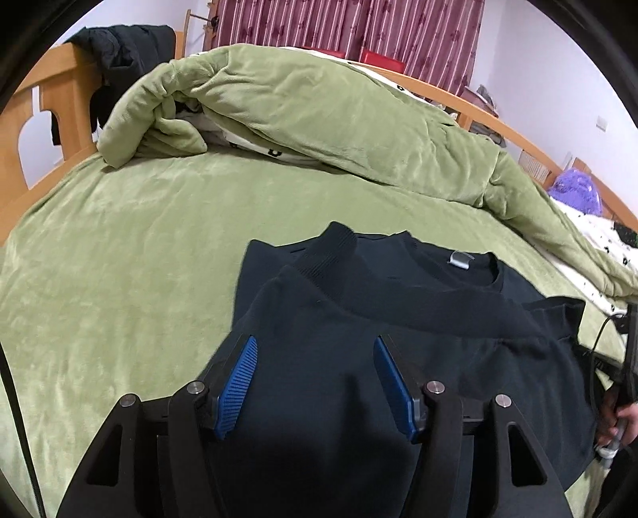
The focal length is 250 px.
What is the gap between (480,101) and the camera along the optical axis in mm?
1236

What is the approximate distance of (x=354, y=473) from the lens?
0.109 metres

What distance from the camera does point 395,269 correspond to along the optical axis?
0.850ft

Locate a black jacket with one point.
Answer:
[120, 52]

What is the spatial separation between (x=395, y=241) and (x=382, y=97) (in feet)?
1.392

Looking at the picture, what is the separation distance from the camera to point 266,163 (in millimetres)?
428

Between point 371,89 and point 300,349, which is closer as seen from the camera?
point 300,349

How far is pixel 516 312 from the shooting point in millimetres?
212

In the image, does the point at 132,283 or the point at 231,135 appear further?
the point at 231,135

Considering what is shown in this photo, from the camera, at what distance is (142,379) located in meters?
0.145

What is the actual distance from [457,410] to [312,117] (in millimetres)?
481

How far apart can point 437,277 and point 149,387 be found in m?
0.310

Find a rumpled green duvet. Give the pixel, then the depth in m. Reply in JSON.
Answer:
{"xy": [319, 116], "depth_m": 0.395}

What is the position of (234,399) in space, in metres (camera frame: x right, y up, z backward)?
(-0.031, -0.047, -0.083)

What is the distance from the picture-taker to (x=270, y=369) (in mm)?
150

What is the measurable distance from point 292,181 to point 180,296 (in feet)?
0.879

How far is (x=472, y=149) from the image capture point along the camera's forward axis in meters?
0.438

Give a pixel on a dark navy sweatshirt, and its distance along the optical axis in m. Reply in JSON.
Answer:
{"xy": [399, 319], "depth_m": 0.200}

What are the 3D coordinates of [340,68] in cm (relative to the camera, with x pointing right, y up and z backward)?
(5.9, 49.2, -42.1)

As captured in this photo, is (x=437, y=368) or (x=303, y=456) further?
(x=437, y=368)
